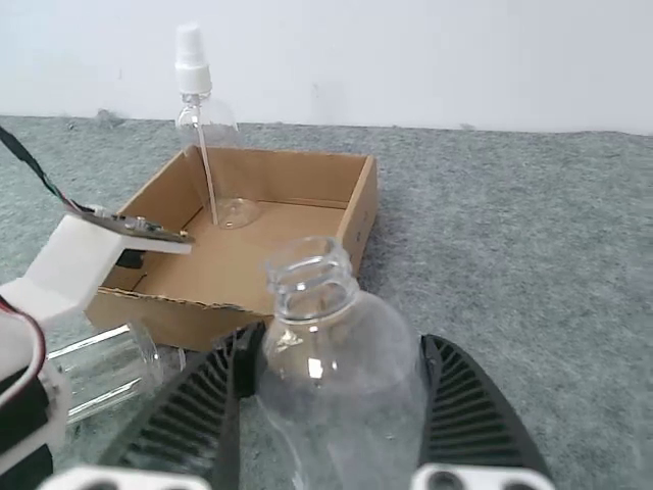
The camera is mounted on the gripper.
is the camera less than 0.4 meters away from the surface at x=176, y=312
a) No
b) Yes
b
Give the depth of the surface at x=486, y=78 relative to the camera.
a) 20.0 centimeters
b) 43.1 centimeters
b
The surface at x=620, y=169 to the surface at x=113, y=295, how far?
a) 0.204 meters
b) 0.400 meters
b
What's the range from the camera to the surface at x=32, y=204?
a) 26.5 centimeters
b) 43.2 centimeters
b
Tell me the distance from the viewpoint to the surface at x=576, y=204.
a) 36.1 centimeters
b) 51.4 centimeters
a
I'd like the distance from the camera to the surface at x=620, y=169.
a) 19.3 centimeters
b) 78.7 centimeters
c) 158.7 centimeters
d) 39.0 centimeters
d
